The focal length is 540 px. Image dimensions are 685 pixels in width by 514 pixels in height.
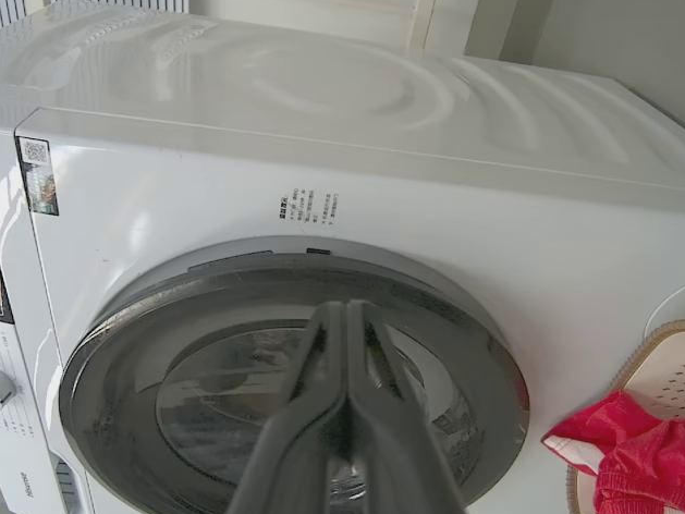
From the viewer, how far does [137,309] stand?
49.6 centimetres

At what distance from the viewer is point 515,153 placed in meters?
0.572

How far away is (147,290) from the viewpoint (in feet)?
1.635

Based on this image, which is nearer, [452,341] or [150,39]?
[452,341]

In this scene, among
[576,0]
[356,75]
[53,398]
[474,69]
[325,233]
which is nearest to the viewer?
[325,233]

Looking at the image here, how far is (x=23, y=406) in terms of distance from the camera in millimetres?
648

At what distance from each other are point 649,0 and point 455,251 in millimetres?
666

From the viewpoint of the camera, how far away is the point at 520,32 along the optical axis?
4.111 feet

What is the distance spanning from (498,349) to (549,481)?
0.330 m

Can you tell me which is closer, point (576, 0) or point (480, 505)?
point (480, 505)

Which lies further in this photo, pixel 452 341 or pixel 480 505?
pixel 480 505

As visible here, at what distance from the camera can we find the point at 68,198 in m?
0.477

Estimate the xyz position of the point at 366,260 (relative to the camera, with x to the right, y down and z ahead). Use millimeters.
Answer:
(20, 4, 486)

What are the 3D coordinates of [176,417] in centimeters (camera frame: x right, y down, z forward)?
(-20.7, 20.0, 65.0)

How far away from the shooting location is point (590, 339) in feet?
1.930

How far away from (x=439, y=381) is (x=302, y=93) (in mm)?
367

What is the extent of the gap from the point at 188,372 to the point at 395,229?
29.4cm

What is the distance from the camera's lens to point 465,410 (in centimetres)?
60.1

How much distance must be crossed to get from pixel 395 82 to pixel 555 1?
68.1 centimetres

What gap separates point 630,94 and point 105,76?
0.796 metres

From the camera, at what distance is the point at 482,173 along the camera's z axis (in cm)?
50.9

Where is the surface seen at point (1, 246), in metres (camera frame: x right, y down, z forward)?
(-0.330, -0.010, 0.502)

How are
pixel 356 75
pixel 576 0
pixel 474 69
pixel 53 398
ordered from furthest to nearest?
1. pixel 576 0
2. pixel 474 69
3. pixel 356 75
4. pixel 53 398
